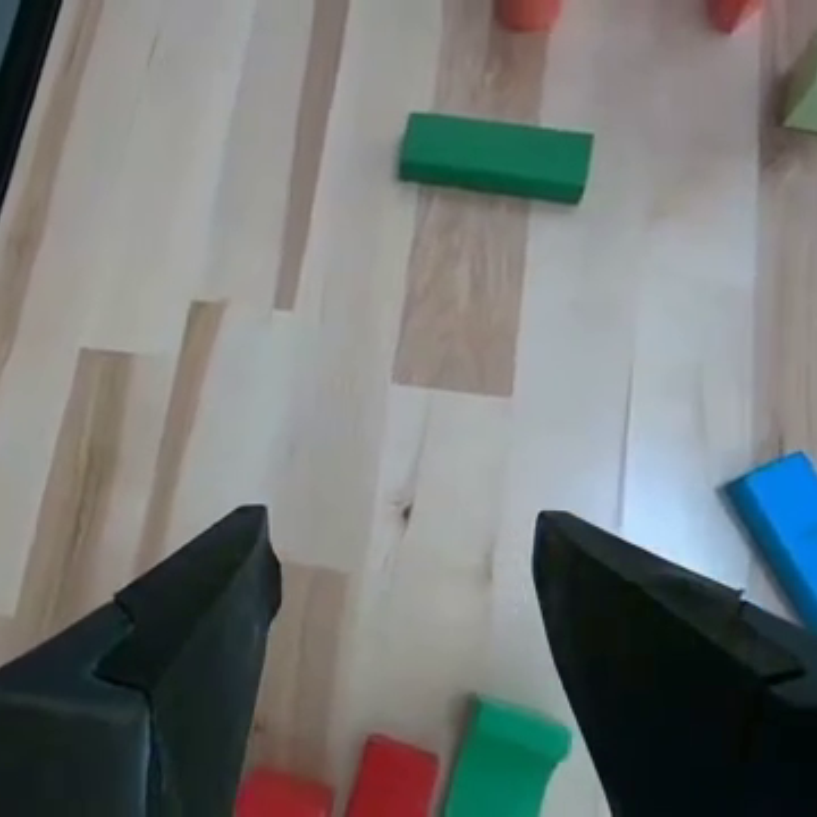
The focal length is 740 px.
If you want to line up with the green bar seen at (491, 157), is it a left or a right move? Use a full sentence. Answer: Relative to my fingers, the green bar seen at (491, 157) is on my right.
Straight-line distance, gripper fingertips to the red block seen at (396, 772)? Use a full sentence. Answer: Measured at the fingertips, my distance to the red block seen at (396, 772) is 16.5 cm.
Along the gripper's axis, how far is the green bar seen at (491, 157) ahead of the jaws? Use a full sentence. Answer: The gripper's remaining advance to be level with the green bar seen at (491, 157) is 21.3 cm.
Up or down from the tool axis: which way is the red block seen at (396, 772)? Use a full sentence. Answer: For pointing at the red block seen at (396, 772), the required vertical shift in the tool frame is down.
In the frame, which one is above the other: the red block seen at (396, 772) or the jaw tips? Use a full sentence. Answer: The jaw tips appear above the red block seen at (396, 772) in the frame.
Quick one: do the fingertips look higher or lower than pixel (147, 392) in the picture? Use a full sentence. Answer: The fingertips are lower in the picture.
